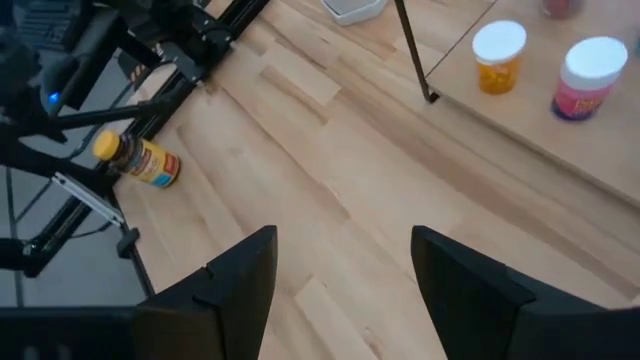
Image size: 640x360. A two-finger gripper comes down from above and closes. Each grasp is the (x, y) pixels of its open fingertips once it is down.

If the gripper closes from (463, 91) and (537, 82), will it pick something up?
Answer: No

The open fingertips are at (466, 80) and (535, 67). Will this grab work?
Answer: Yes

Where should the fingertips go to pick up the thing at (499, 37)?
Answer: [[463, 64], [536, 55]]

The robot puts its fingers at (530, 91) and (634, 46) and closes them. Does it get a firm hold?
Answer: Yes

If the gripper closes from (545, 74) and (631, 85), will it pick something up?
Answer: Yes

